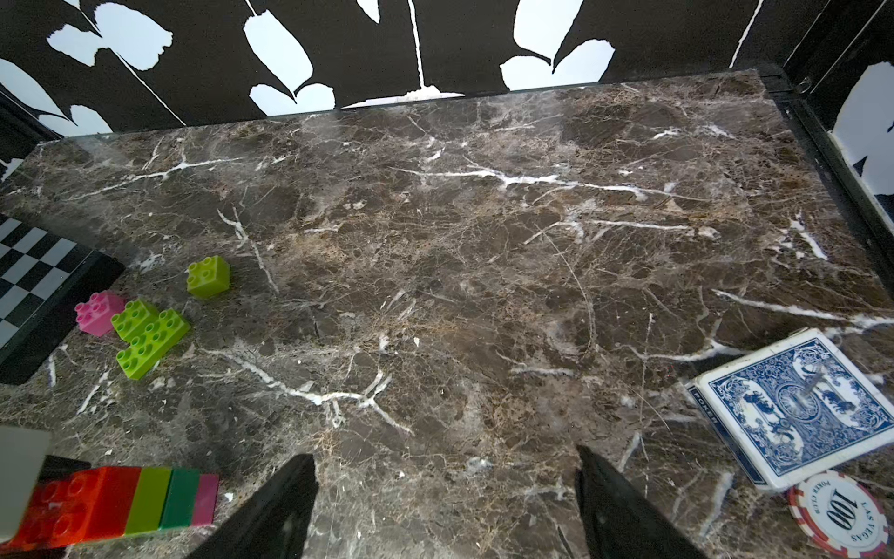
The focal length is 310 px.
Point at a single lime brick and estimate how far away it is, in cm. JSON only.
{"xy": [208, 276], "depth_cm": 32.3}
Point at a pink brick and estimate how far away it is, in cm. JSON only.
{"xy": [97, 311], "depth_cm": 32.5}
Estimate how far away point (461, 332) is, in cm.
27.6
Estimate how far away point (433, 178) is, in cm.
36.7
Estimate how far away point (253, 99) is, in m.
0.502
